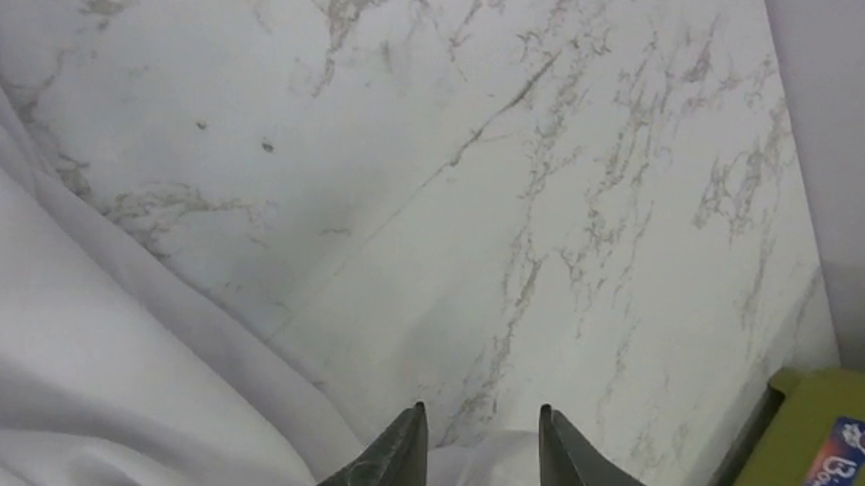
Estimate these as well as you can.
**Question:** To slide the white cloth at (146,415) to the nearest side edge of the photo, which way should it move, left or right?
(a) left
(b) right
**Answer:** a

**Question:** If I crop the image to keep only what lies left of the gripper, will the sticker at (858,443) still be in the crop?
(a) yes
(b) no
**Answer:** b

